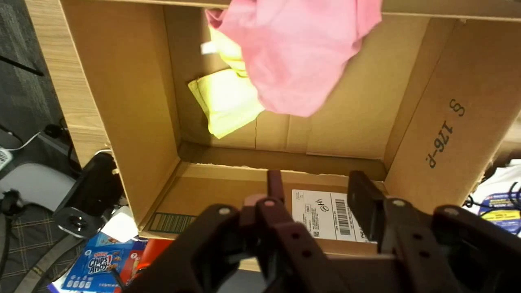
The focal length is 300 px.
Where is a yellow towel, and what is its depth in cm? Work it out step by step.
Location: (223, 90)
Opposite edges: (215, 72), (240, 127)
Size in pixels = √((240 - 215)² + (127 - 72)²) = 60 px
True size ≈ 12.1 cm
Depth = focal length · true size / size in pixels = 300 · 12.1 / 60 = 60.5 cm
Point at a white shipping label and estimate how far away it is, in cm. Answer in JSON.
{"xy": [320, 210], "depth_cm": 53.1}
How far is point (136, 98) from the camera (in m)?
0.44
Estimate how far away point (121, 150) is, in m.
0.41
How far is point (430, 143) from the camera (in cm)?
45.8
